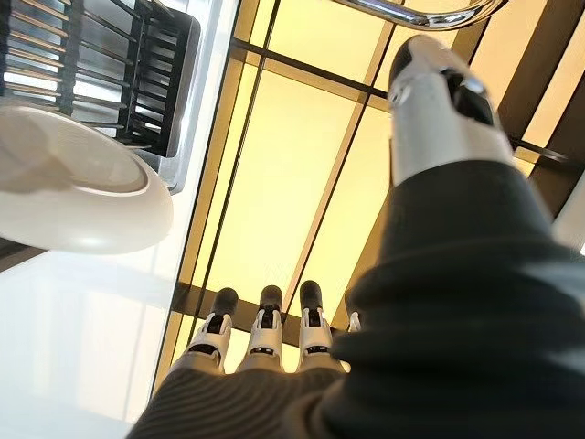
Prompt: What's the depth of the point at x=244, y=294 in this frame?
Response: 73.1 cm

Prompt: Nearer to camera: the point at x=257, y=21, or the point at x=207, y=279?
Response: the point at x=257, y=21

